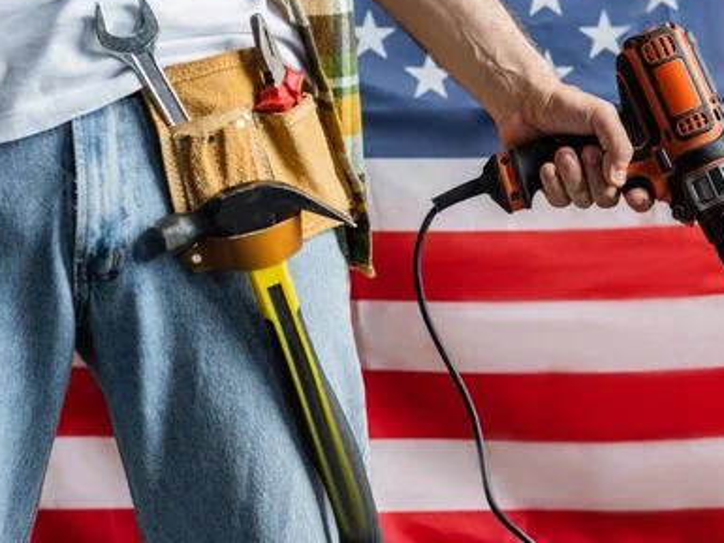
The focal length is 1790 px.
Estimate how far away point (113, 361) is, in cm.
114.9
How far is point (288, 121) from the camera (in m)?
1.20
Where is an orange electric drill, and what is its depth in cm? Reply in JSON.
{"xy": [668, 162], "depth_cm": 140.3}
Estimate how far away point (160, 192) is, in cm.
115.0
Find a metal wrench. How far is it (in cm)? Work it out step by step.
Pixel: (143, 61)
Opposite edges: (100, 4), (179, 121)
Size in pixels = √((179 - 100)² + (121 - 4)²) = 141 px
Real size ≈ 8.9 cm
Depth = focal length · real size / size in pixels = 1790 · 8.9 / 141 = 113.0 cm
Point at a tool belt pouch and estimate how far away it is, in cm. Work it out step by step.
Pixel: (243, 139)
Opposite edges: (145, 93), (348, 196)
Size in pixels = √((348 - 145)² + (196 - 93)²) = 228 px
Real size ≈ 15.0 cm
Depth = focal length · real size / size in pixels = 1790 · 15.0 / 228 = 117.8 cm
